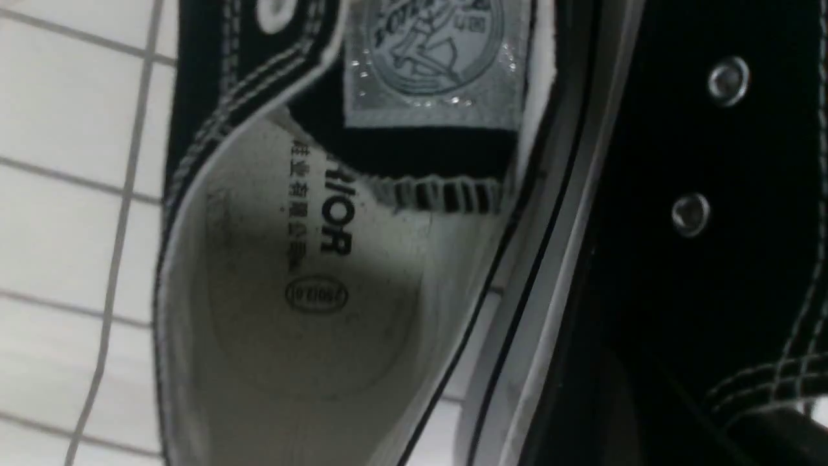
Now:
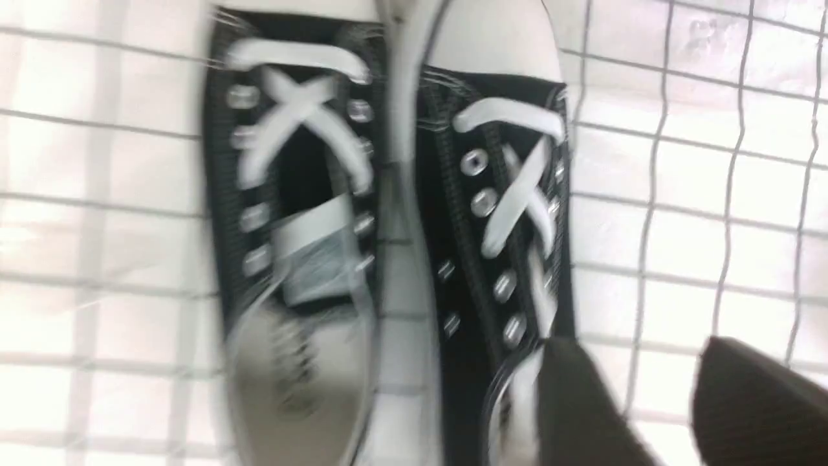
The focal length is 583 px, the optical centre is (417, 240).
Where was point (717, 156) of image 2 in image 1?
out of view
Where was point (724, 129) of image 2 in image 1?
out of view
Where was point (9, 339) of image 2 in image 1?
out of view
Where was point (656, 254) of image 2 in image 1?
out of view
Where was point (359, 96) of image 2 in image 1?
out of view
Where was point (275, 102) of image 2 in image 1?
out of view
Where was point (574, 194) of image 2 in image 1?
out of view
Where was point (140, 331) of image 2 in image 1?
[33, 123]
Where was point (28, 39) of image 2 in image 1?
out of view
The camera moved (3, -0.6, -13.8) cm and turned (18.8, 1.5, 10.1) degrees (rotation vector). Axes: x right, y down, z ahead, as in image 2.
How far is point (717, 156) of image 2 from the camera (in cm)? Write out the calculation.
Match in image 1: out of view, so can't triangulate
Depth ≈ 32.9 cm
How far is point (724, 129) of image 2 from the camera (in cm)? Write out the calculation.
Match in image 1: out of view, so can't triangulate
Depth ≈ 33.0 cm
